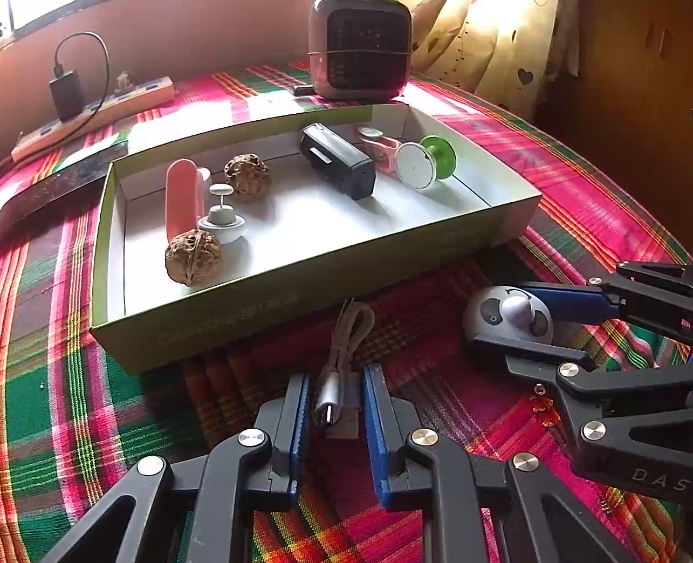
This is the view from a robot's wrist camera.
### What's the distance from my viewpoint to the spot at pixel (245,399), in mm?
About 121mm.

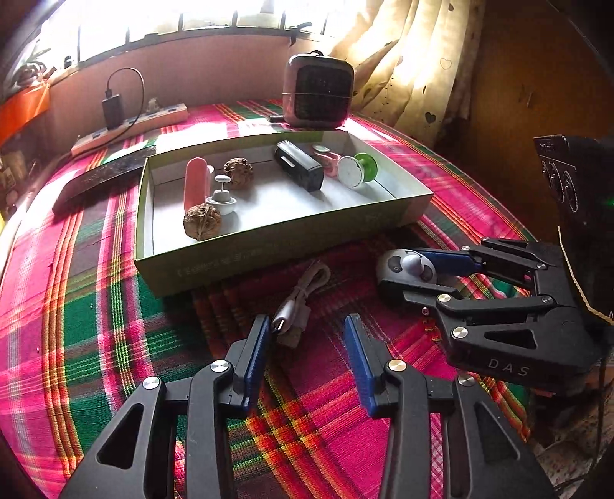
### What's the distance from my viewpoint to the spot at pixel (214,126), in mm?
About 334mm.

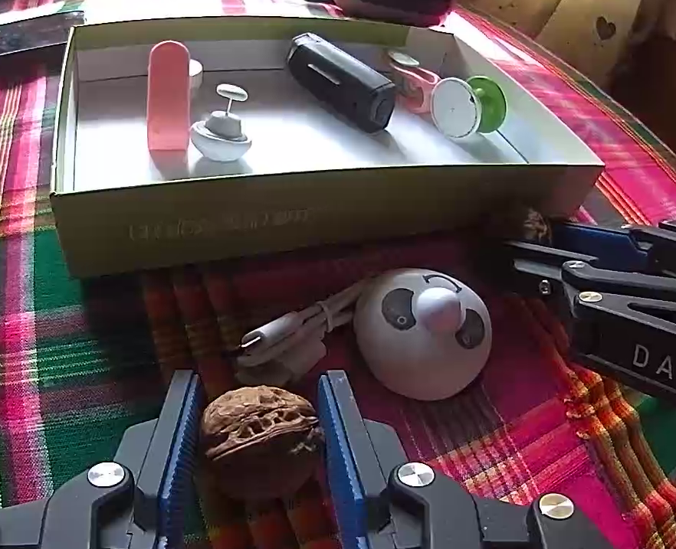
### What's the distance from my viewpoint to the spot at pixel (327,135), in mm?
About 224mm.

